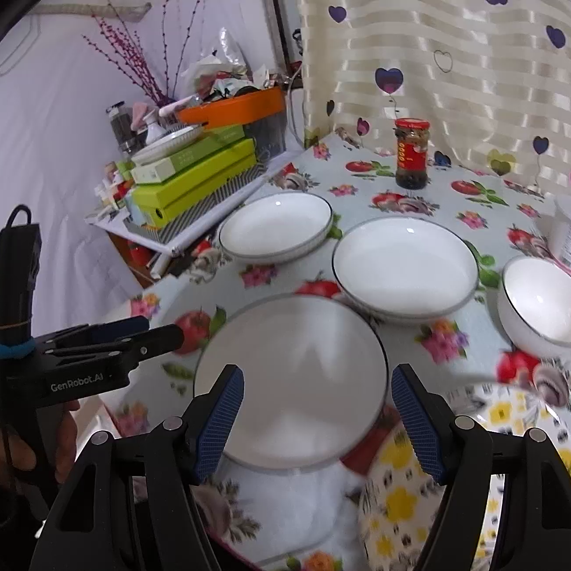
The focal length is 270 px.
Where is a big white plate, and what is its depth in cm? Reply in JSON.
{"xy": [277, 229], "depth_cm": 42.5}
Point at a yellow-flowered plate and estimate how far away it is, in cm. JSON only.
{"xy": [399, 500], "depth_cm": 15.1}
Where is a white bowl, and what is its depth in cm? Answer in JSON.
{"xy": [407, 270], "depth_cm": 32.5}
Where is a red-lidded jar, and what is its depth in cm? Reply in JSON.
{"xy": [412, 133], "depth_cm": 38.6}
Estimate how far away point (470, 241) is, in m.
0.35
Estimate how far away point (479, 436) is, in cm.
6.3
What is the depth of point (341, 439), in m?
0.19
